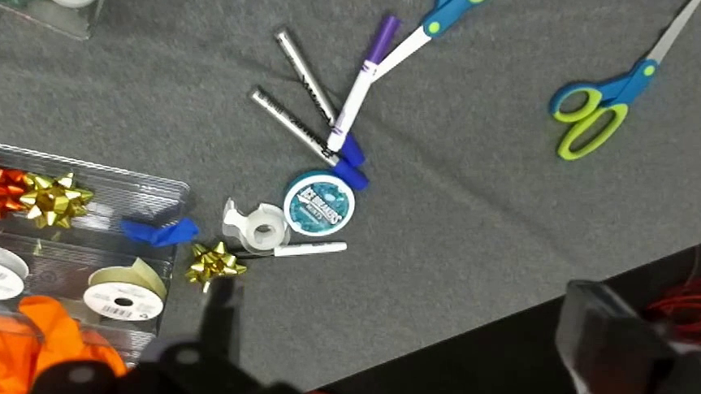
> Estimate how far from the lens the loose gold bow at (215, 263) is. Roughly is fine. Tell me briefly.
In this image, the depth of the loose gold bow at (215, 263) is roughly 67 cm.
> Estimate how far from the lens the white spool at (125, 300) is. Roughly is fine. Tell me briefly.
In this image, the depth of the white spool at (125, 300) is roughly 60 cm.
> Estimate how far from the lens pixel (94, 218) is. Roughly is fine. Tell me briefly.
In this image, the depth of pixel (94, 218) is roughly 62 cm.
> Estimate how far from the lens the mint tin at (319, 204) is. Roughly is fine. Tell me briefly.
In this image, the depth of the mint tin at (319, 204) is roughly 65 cm.
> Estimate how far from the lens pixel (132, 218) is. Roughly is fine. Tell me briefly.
In this image, the depth of pixel (132, 218) is roughly 63 cm.
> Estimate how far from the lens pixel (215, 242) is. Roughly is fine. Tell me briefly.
In this image, the depth of pixel (215, 242) is roughly 67 cm.
